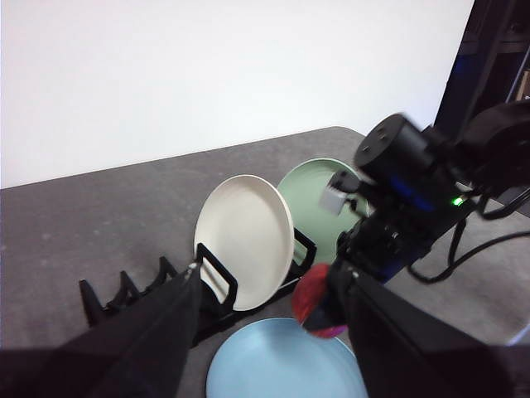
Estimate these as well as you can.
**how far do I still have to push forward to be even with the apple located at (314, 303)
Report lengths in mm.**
217 millimetres

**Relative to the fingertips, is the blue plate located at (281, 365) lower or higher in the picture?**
Lower

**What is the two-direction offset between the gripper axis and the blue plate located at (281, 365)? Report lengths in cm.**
Right: 1.3 centimetres, down: 30.4 centimetres

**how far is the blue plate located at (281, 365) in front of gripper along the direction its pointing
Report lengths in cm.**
28.1 centimetres

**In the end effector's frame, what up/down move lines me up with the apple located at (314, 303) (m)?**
Down: 0.162 metres

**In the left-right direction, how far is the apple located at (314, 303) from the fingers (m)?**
Right: 0.043 metres

